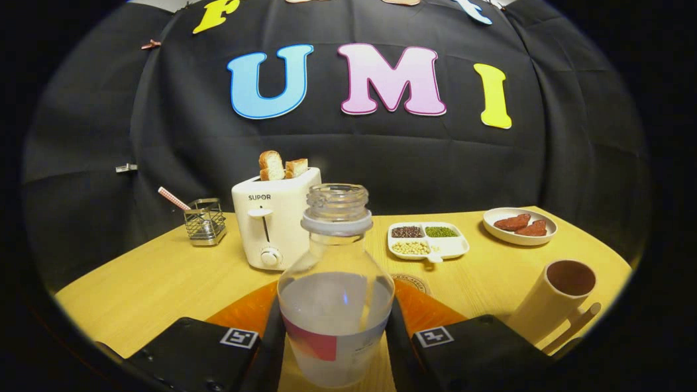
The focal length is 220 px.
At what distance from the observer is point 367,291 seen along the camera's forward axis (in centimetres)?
9.2

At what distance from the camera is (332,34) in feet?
1.77

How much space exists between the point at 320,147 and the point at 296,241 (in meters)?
0.40

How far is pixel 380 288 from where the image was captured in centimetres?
9.7

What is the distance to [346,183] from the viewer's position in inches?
25.82

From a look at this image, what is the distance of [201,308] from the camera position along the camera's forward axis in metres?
0.20

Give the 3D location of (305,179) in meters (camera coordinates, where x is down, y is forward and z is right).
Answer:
(-0.030, 0.326, -0.066)

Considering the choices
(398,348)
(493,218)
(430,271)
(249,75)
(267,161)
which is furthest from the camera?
(249,75)

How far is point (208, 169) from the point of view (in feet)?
2.02

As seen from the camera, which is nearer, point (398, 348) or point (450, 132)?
point (398, 348)

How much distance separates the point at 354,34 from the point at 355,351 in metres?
0.86

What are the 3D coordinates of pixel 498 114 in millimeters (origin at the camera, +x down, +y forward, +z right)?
(-351, 624, 575)

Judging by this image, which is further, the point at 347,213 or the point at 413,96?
the point at 413,96

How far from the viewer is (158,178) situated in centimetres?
59.9

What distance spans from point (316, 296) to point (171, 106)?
0.91 meters

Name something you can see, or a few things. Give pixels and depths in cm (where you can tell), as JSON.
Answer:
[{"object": "white toaster", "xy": [271, 220], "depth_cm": 29.0}, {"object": "beige cup", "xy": [556, 299]}, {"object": "clear bottle", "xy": [334, 316]}, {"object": "orange mat", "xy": [241, 312], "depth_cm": 8.7}, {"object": "wire basket", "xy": [205, 222]}, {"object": "small round coaster", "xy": [415, 283]}]

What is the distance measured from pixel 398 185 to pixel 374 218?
15.6cm

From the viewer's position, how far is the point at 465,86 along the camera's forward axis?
0.60m
